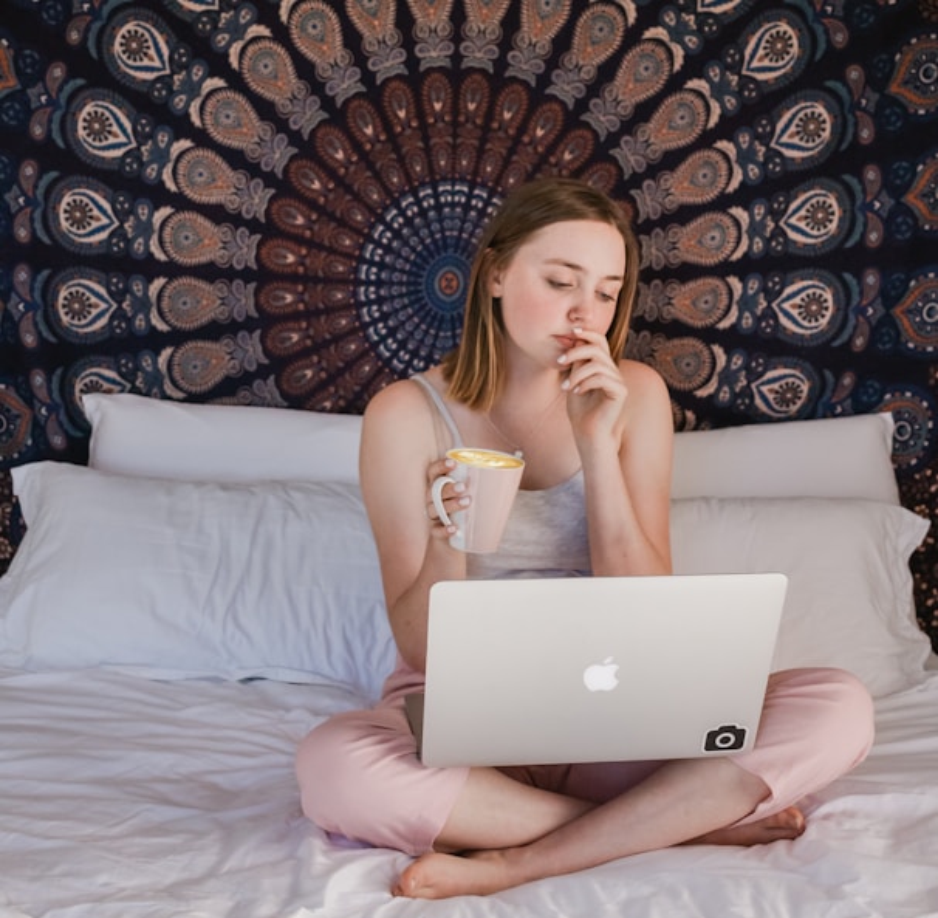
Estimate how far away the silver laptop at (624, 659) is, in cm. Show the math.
Edge pixels: (425, 675), (770, 668)
Real span: about 36.0 cm
Span in pixels = sqrt((770 - 425)^2 + (675 - 668)^2) = 345 px
Focal length: about 1090 px
Distance from the camera = focal length * real span / span in pixels = 1090 * 36.0 / 345 = 113.7 cm
